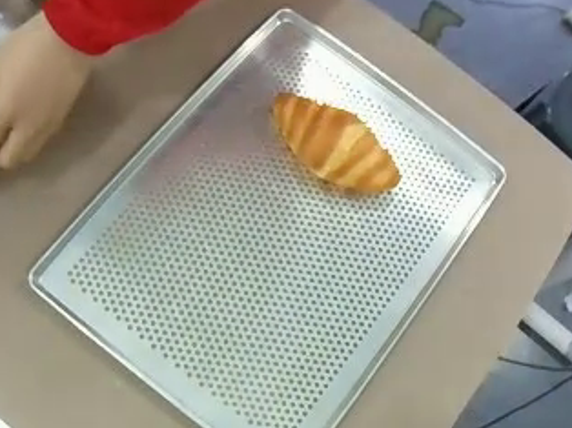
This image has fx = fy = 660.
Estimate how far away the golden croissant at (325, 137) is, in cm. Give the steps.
True span ≈ 14.4 cm
Edge pixels: (275, 97), (389, 188)
Apparent span = √((389 − 275)² + (188 − 97)²) = 146 px
Depth = focal length × true span / apparent span = 660 × 14.4 / 146 = 65.1 cm
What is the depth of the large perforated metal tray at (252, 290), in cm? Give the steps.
True span ≈ 30.9 cm
Edge pixels: (149, 139), (399, 333)
Apparent span = √((399 − 149)² + (333 − 139)²) = 316 px
Depth = focal length × true span / apparent span = 660 × 30.9 / 316 = 64.5 cm
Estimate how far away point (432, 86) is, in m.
0.686
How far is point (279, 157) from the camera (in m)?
0.647
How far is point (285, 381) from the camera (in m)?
0.602
